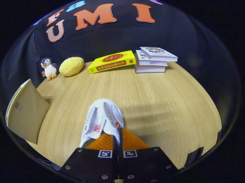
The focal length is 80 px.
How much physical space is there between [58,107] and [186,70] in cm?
101.7

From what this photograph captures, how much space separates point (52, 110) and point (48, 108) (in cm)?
3.6

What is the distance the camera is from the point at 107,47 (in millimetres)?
594

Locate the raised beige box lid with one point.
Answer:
(26,114)

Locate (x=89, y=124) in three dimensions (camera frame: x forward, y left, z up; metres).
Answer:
(0.130, 0.058, -0.069)

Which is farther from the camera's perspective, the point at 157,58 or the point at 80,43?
the point at 80,43

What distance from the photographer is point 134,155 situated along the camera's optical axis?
58mm

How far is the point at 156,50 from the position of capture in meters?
0.43

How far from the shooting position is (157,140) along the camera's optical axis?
15.6 centimetres

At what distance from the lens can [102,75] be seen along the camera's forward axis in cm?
40.7

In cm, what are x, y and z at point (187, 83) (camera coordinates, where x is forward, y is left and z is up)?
(28.9, -29.1, 4.2)

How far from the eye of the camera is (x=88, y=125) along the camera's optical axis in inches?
5.04

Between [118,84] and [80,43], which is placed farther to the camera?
[80,43]

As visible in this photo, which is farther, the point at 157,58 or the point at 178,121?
the point at 157,58

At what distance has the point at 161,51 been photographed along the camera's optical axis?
38.6 centimetres

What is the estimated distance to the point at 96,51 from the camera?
2.045ft

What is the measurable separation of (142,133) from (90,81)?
0.33 m

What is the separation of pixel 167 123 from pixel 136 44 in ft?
2.14
